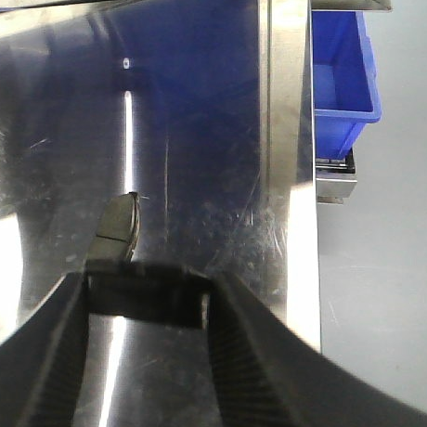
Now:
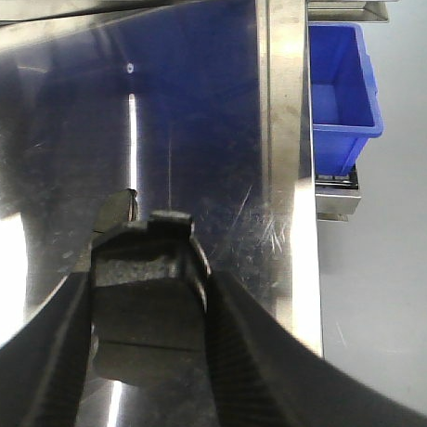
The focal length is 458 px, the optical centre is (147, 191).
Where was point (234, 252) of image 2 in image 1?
[235, 257]
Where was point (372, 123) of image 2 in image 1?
[371, 109]
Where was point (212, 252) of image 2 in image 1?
[213, 257]
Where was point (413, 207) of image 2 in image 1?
[407, 189]
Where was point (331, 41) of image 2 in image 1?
[331, 19]
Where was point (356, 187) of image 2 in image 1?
[353, 171]
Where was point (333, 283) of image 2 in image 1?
[326, 264]
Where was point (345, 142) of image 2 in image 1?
[343, 127]
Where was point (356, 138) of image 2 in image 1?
[354, 123]
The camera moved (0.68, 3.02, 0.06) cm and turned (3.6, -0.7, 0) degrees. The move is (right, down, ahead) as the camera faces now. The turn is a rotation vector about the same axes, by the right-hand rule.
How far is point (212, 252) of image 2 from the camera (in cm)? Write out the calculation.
Same point in image 1: (213, 257)
Lens distortion: small
With the camera's turn undone = (213, 257) rotated by (-3.6, 0.7, 0) degrees = (219, 287)
Parallax in y = 287 - 252 = 35 px
Pixels from centre = 287 - 191 = 96 px
Depth = (focal length · move down - pixels from centre · move ahead) / parallax = (458 · 3.02 - 96 · 0.06) / 35 = (1383.16 - 5.76) / 35 = 1377.4 / 35 = 39.4 cm
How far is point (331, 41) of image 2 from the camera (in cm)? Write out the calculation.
Same point in image 1: (331, 19)
Lens distortion: small
With the camera's turn undone = (331, 19) rotated by (-3.6, 0.7, 0) degrees = (334, 50)
Parallax in y = 50 - 41 = 9 px, too small to triangulate
Depth by eye ≈ 126.4 cm
